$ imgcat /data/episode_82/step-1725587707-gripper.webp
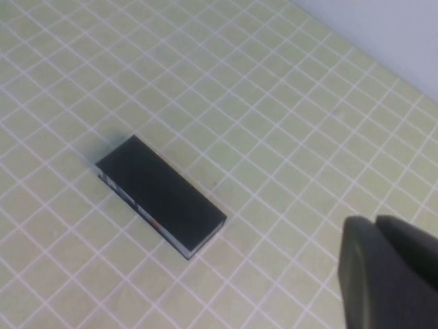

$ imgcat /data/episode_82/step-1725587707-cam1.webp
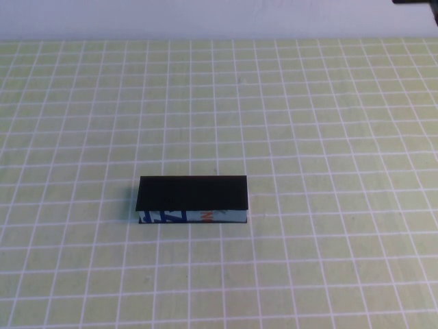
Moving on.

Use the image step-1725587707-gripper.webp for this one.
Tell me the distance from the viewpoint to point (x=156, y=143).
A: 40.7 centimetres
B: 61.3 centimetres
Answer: B
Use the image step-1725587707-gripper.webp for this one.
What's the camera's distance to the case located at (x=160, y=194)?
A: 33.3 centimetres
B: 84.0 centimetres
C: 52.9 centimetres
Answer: C
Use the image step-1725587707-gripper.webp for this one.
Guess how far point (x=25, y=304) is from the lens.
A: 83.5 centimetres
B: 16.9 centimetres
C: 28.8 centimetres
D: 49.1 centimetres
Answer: D
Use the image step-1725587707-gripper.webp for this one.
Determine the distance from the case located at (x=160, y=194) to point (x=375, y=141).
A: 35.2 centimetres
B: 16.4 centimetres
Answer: A
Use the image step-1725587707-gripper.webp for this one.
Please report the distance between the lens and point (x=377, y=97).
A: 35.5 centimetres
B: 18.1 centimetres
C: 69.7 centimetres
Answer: C
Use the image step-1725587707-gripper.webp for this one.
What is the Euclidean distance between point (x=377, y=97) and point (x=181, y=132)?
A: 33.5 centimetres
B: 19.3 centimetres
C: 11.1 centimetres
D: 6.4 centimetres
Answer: A
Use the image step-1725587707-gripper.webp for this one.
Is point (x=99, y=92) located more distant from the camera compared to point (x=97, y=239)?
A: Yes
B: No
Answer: A
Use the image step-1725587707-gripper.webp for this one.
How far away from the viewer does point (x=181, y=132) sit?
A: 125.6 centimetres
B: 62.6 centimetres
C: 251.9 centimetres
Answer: B
